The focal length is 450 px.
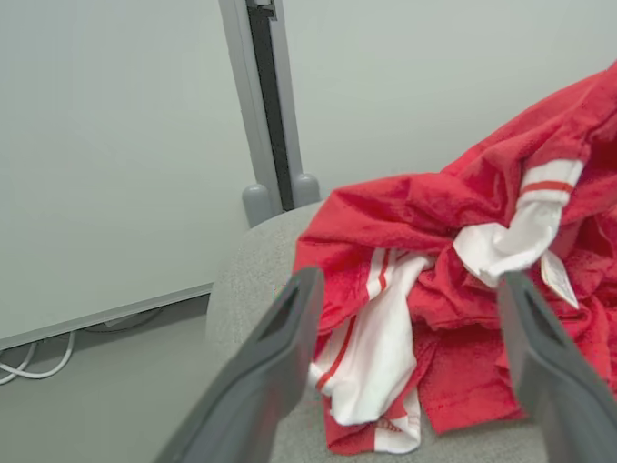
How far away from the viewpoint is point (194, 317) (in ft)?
2.764

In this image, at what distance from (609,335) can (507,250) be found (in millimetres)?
61

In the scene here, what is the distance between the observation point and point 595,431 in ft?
0.187

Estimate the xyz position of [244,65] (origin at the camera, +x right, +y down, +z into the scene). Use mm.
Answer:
(-82, -219, 638)

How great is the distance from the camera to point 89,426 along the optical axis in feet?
2.263

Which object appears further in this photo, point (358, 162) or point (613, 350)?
point (358, 162)

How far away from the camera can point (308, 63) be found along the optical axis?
65.3 cm

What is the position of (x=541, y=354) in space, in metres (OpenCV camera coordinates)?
(0.041, 0.022, 0.072)

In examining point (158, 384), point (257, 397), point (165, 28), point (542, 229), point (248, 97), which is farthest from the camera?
point (158, 384)

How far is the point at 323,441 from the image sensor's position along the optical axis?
0.740ft

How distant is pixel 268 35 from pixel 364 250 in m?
0.472

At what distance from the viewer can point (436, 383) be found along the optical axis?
0.211 m

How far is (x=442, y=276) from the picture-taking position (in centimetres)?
20.7

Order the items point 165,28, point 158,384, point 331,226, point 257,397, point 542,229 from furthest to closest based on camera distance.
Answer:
point 158,384 > point 165,28 > point 331,226 > point 542,229 > point 257,397

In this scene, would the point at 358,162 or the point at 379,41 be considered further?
the point at 358,162

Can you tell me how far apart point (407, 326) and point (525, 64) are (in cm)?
67.2

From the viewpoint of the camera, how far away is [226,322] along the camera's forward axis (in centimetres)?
35.0

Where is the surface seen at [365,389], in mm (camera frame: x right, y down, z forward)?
(25, 72, 198)

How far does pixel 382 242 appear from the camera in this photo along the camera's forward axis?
0.235 m

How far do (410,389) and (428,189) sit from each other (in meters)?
0.101

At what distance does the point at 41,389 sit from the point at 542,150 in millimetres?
823

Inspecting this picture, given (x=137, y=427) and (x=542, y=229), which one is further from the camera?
(x=137, y=427)

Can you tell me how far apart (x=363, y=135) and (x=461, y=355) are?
22.02 inches
